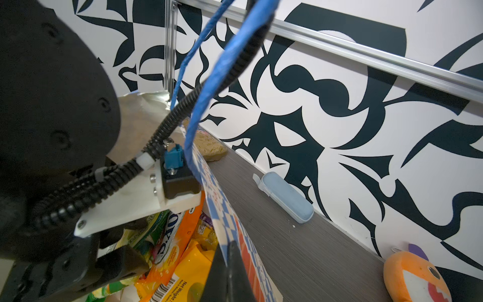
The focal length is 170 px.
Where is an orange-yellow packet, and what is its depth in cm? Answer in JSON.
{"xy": [165, 264], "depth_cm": 20.9}
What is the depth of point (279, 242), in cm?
43.0
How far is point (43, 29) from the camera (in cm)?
6.1
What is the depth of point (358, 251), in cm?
46.6
